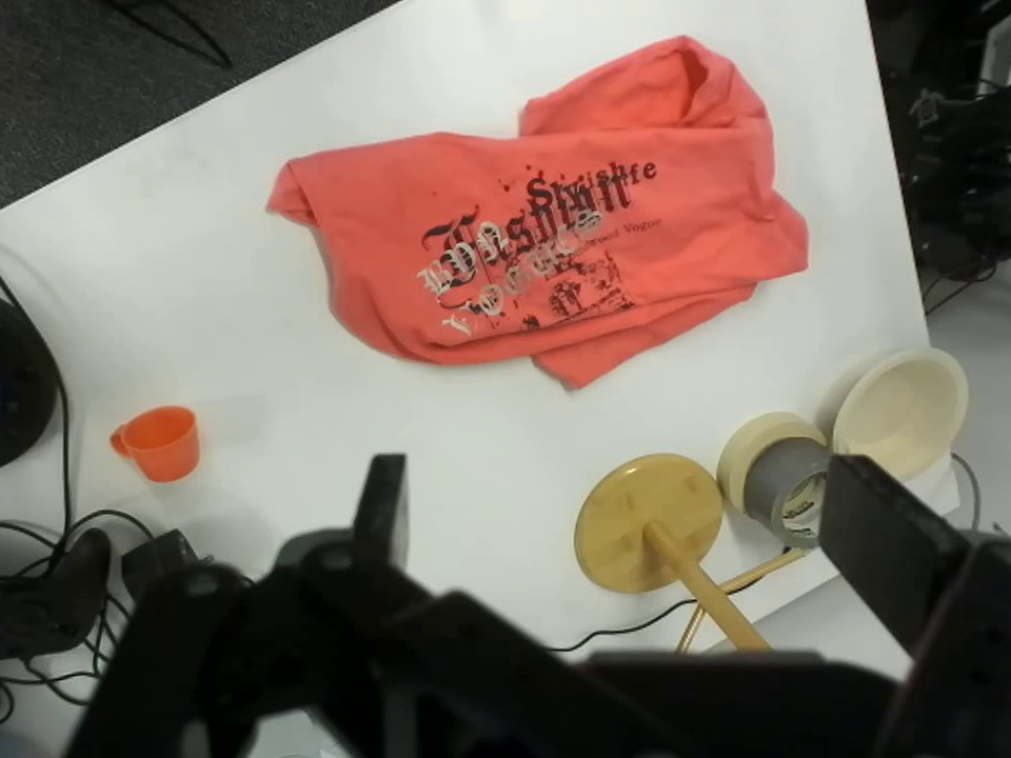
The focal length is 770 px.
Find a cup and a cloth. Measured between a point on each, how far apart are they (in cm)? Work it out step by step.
Cup: pixel (166, 447), depth ≈ 60.3 cm
Cloth: pixel (543, 247), depth ≈ 65.6 cm
Gap across the image ≈ 34.2 cm
Depth gap = 65.6 - 60.3 = 5.3 cm
Total distance = sqrt(gap across the image^2 + depth gap^2) = sqrt(34.2^2 + 5.3^2) = 34.6 cm
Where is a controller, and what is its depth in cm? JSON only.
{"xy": [12, 611], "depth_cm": 63.9}
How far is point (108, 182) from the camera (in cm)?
58.1
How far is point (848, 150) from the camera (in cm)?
71.8
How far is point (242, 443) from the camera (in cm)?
68.1
